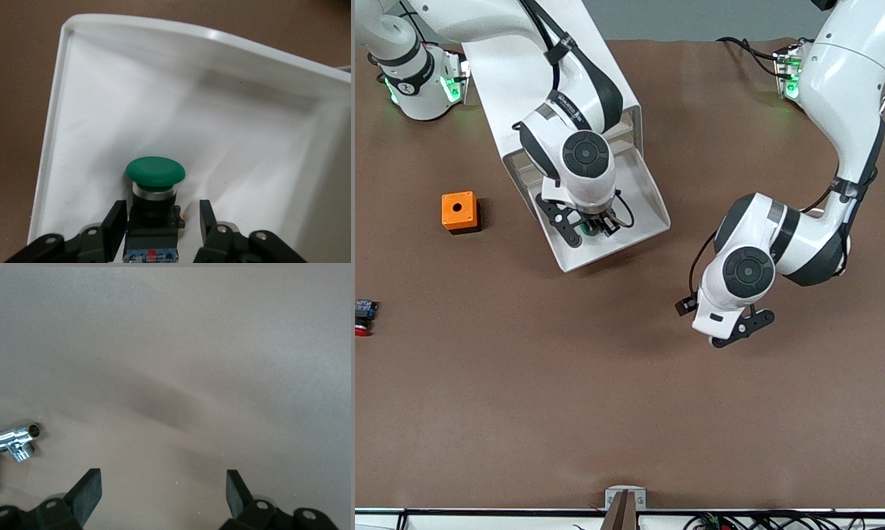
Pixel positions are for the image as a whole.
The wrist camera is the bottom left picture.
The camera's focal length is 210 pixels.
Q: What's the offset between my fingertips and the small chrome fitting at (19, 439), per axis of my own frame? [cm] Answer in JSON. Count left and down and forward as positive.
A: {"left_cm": 16.1, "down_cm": -1.4, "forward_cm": 6.6}
